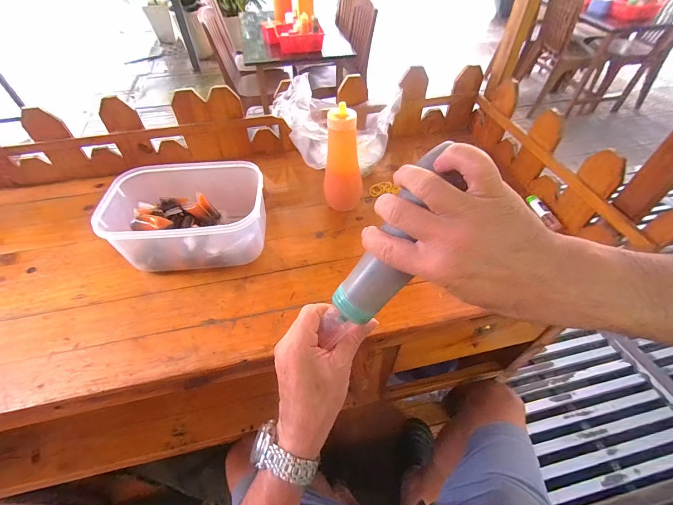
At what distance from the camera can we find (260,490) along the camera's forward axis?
28.7 cm

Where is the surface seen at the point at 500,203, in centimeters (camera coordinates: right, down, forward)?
(10.9, -3.3, 21.1)

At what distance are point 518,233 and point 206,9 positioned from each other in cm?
213.8

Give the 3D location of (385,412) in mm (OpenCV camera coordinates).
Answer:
(170, 555, 1099)

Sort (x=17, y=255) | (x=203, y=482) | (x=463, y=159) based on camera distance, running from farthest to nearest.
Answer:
1. (x=203, y=482)
2. (x=17, y=255)
3. (x=463, y=159)

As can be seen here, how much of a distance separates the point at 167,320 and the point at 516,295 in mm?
431

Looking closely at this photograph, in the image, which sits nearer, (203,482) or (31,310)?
(31,310)

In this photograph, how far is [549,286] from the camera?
0.21m

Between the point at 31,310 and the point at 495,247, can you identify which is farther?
the point at 31,310

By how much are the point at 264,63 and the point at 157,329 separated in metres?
1.96

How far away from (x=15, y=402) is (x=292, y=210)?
0.45 metres

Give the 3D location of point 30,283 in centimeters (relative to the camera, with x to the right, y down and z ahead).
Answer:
(-46.8, 4.7, 48.4)

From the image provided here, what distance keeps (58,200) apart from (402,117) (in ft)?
2.30

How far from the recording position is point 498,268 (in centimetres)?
21.1

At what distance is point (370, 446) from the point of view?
110.6 cm

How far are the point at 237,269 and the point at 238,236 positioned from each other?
0.07 metres

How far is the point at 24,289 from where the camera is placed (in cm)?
47.7

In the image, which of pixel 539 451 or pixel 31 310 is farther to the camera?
pixel 539 451

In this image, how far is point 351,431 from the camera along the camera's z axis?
1109 mm

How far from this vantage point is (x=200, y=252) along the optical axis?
464 millimetres

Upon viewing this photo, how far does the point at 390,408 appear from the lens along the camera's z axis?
109.6 cm

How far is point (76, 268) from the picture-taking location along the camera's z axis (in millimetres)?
501

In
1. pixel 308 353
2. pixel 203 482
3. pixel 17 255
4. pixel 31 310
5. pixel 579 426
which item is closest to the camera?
pixel 308 353
